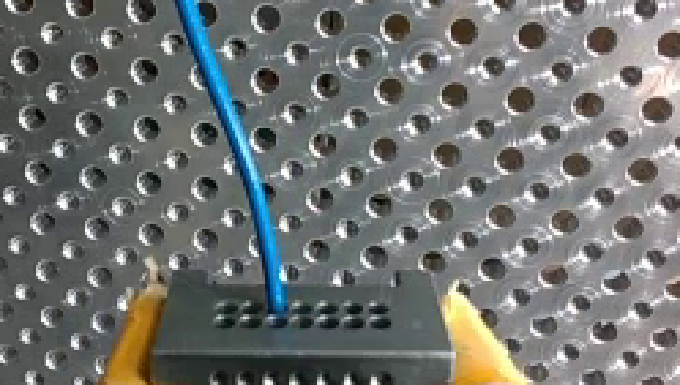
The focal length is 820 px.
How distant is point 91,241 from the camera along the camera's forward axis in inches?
11.59

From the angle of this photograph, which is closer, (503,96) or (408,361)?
(408,361)

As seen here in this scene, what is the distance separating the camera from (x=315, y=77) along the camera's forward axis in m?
0.262

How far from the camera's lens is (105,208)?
0.288 meters

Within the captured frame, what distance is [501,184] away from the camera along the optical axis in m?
0.272

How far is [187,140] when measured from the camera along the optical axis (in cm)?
27.5

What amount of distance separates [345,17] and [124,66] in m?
0.074

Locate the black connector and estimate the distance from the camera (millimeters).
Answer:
(301, 331), 113 millimeters

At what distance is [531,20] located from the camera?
0.819 feet

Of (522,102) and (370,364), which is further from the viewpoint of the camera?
(522,102)

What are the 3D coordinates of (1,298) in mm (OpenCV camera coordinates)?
(-130, 41, 309)

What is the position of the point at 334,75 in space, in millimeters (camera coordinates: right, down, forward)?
(-2, -38, 265)

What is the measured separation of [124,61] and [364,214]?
0.095 metres

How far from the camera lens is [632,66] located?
0.255m

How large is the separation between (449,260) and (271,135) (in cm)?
7.5

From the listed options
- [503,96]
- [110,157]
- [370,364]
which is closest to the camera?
[370,364]

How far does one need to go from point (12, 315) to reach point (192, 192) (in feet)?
0.308

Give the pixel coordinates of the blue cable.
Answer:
[211, 58]

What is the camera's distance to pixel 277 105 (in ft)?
0.876
